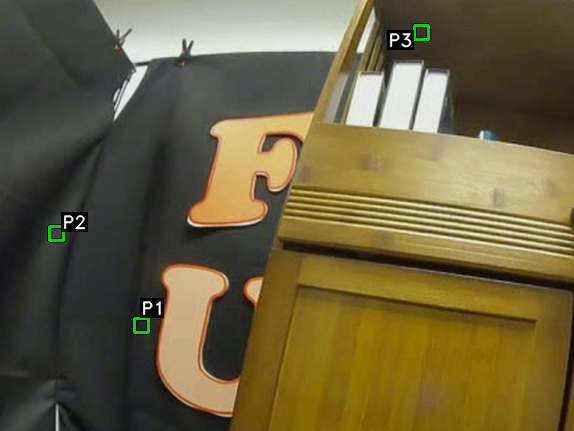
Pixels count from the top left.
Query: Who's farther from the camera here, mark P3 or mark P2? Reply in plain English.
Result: Mark P2 is further.
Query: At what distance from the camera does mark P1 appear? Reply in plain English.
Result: 0.903 meters, roughly.
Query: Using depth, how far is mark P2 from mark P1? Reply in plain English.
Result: Around 0.304 meters.
